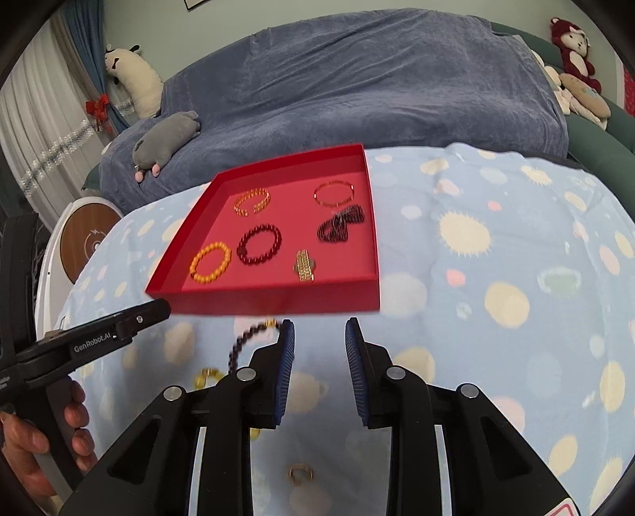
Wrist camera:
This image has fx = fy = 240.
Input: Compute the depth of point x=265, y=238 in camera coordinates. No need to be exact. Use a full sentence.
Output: The distance from the camera to point x=265, y=238 is 30 centimeters.
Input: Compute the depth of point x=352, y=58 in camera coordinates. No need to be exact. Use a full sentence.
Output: The distance from the camera to point x=352, y=58 is 83 centimeters.
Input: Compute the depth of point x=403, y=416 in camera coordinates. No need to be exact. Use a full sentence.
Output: The distance from the camera to point x=403, y=416 is 6 centimeters.
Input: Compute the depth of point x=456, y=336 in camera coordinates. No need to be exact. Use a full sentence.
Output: The distance from the camera to point x=456, y=336 is 17 centimeters.
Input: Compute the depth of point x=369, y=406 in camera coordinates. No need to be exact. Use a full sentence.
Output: The distance from the camera to point x=369, y=406 is 7 centimeters.
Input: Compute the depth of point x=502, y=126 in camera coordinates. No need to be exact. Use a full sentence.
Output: The distance from the camera to point x=502, y=126 is 59 centimeters.
